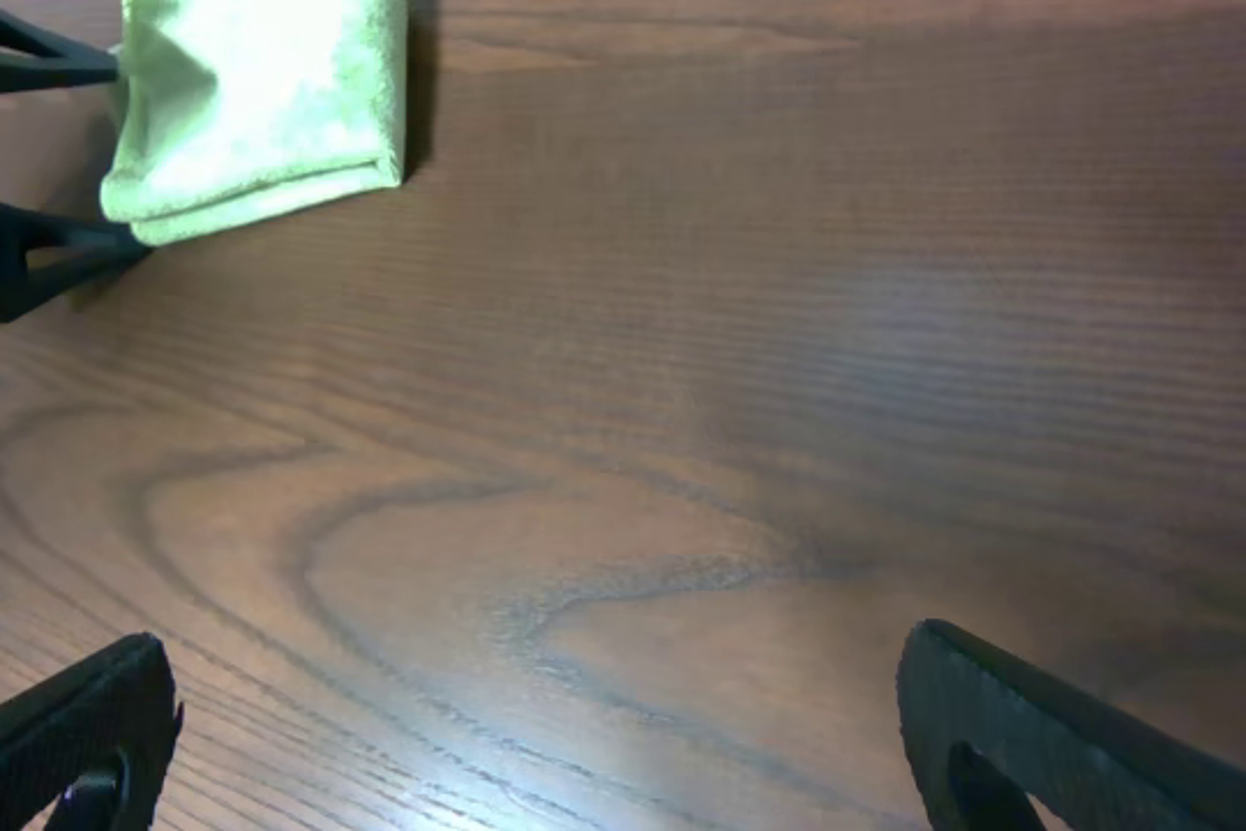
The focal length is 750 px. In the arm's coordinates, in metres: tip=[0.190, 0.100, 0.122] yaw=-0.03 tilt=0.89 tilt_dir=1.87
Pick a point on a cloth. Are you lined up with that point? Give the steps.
Cloth: pixel (261, 79)
Going straight down, the gripper lands at: (699, 710)
Offset right in the picture ≈ -0.157 m
Offset up in the picture ≈ 0.252 m
Picture right, in the arm's axes = (cos(yaw), sin(yaw)) = (cos(-0.03), sin(-0.03)) = (1.000, -0.030)
Picture up, in the arm's axes = (-sin(yaw), cos(yaw)) = (0.030, 1.000)
Move = offset right × picture right + offset up × picture up = -0.157 × (1.000, -0.030) + 0.252 × (0.030, 1.000) = (-0.149, 0.257) m
Goal = tip + move = (0.190, 0.100) + (-0.149, 0.257) = (0.041, 0.357) m
Distance to move = √((-0.149)² + 0.257²) = 0.297 m
Lined up (within 0.02 m)? 0.297 ≥ 0.02, so no
